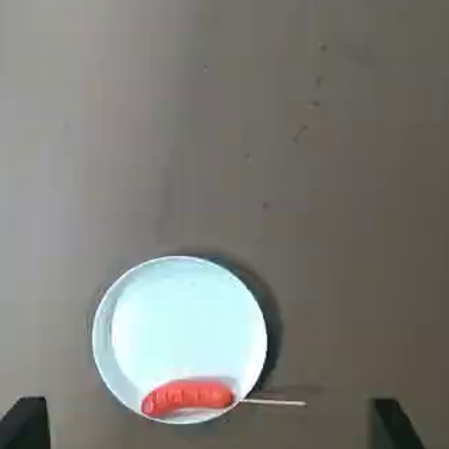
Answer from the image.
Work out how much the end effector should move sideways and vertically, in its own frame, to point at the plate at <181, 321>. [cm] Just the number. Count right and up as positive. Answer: -5.9, -11.0
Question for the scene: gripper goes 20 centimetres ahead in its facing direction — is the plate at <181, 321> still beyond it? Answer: yep
